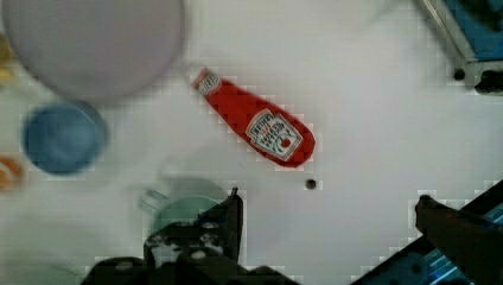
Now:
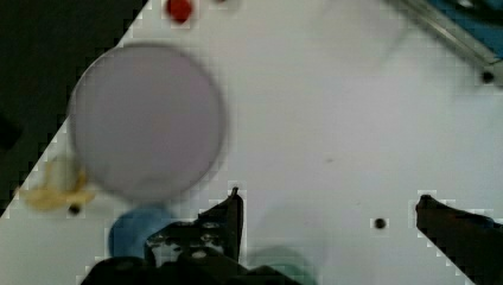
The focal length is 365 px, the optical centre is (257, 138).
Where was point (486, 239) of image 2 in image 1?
on the gripper
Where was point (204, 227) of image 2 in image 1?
on the gripper
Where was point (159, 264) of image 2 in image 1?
on the gripper
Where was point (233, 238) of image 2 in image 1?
on the gripper
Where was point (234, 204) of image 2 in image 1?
on the gripper
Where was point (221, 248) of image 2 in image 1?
on the gripper
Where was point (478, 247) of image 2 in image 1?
on the gripper
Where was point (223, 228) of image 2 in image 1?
on the gripper
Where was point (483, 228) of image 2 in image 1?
on the gripper
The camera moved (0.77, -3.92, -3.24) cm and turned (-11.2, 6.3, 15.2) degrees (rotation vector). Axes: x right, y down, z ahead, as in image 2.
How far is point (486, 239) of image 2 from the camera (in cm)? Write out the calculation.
Same point in image 1: it moves with the camera, so can't triangulate
Estimated depth ≈ 12.1 cm
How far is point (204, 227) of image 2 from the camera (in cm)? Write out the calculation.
Same point in image 1: it moves with the camera, so can't triangulate
Estimated depth ≈ 12.3 cm
